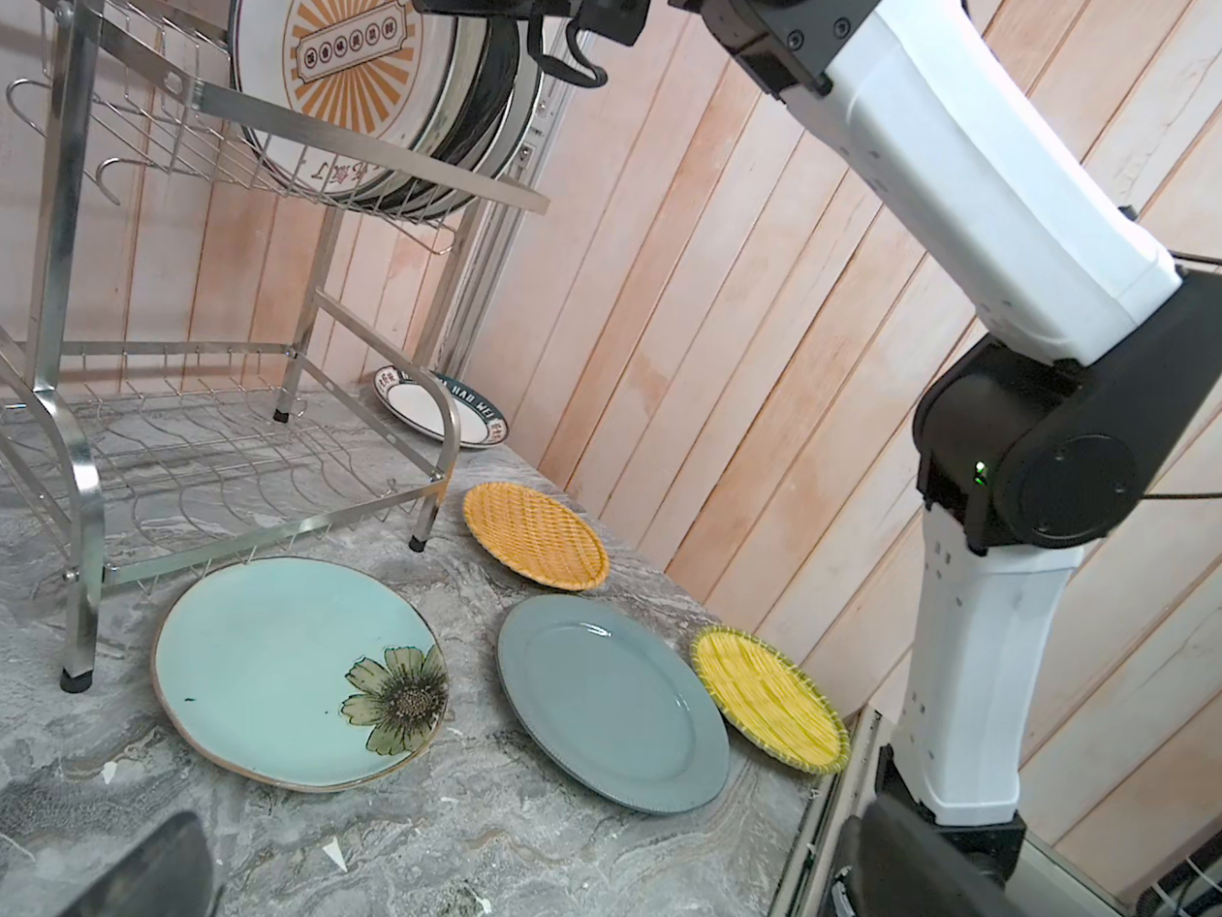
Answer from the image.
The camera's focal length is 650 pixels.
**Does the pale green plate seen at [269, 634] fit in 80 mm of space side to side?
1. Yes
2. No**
2

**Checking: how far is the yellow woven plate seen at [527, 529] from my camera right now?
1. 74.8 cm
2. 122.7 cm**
1

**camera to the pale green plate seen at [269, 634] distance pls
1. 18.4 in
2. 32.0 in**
1

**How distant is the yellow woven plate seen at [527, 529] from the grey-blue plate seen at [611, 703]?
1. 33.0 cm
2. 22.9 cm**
2

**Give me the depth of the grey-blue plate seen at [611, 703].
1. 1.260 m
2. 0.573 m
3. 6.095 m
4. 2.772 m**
2

